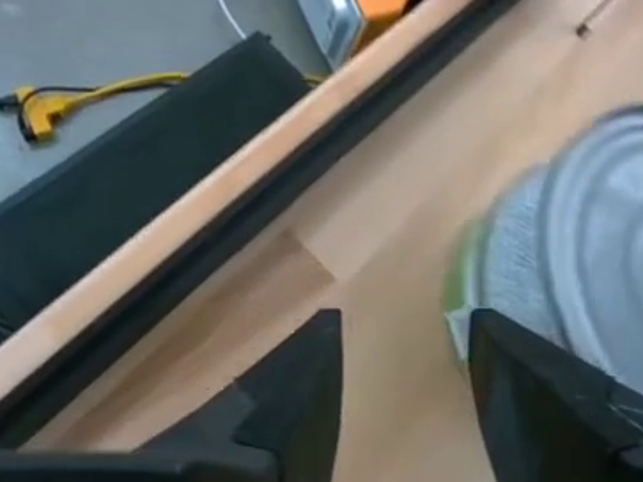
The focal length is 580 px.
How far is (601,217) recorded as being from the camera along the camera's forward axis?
0.425ft

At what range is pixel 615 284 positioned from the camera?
0.409 feet

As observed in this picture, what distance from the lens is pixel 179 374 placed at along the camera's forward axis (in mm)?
297

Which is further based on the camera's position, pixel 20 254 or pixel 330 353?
pixel 20 254

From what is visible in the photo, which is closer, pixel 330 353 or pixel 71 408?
pixel 330 353

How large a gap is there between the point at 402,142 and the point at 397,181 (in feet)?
0.089

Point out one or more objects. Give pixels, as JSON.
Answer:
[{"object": "green label", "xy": [466, 277]}]

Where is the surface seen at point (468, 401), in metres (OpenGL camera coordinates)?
(0.084, -0.091, -0.323)

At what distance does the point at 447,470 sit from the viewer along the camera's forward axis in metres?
0.310

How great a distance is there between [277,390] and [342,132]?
0.283 meters

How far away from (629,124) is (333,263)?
20.7cm

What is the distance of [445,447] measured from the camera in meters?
0.313

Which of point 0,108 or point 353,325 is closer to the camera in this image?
point 353,325

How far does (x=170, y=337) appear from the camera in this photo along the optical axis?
0.988 ft

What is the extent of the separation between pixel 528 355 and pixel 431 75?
0.313m

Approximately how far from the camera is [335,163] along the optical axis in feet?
1.132

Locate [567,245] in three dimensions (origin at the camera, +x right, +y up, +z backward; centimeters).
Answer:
(5.5, -0.1, -12.5)

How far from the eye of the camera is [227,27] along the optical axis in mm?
1315
